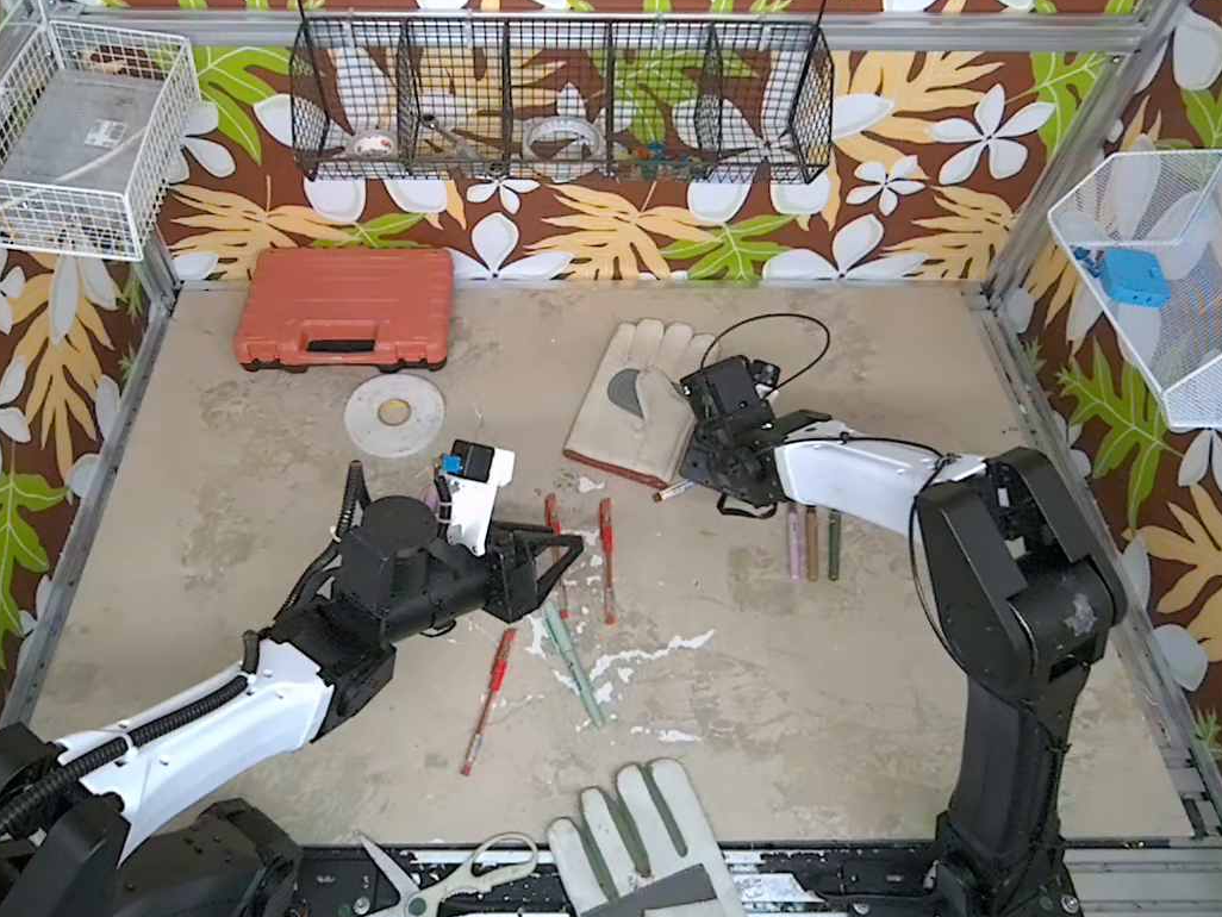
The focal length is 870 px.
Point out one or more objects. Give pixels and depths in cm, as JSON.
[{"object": "red gel pen", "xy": [606, 535], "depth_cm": 97.8}, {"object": "white tape roll in basket", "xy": [562, 142], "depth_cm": 110.0}, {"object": "red plastic tool case", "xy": [299, 309], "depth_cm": 112.9}, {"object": "red gel pen", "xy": [510, 640], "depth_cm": 90.7}]
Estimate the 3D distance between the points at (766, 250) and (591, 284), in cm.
25.1
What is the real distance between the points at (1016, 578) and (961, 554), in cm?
3.5
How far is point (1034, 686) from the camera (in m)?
0.533
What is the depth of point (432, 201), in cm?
115.5
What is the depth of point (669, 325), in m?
1.163
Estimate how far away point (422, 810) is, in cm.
81.9
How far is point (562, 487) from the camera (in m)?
1.029
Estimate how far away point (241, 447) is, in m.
1.063
